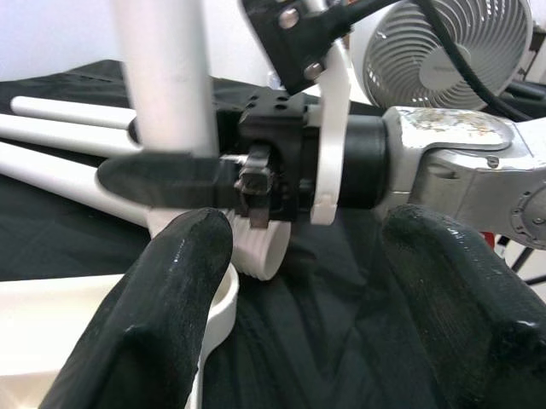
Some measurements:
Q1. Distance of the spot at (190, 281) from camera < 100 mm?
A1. yes

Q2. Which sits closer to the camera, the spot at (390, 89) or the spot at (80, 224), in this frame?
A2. the spot at (80, 224)

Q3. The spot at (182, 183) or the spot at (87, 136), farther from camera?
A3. the spot at (87, 136)

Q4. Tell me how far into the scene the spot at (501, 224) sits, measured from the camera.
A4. ~149 mm

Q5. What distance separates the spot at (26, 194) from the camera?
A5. ~297 mm

